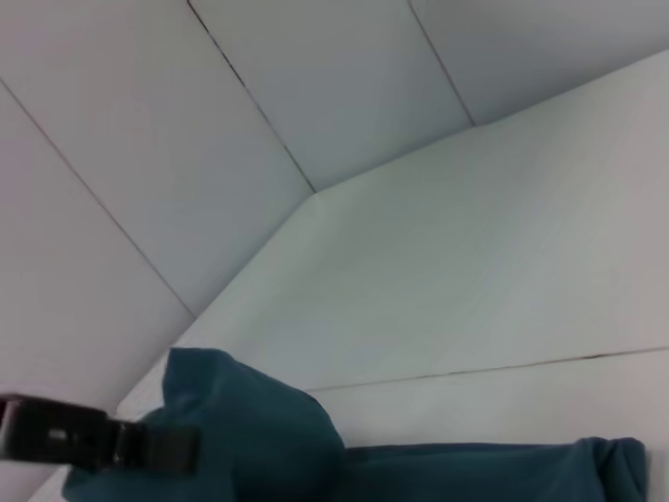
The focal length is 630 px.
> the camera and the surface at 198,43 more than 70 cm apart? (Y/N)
Y.
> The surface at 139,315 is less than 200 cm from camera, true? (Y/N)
Y.
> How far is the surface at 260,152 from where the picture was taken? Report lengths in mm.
1206 mm.
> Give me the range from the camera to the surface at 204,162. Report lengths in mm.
1107 mm.
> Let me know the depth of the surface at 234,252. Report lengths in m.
1.126 m.
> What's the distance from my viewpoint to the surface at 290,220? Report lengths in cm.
123.5 cm.
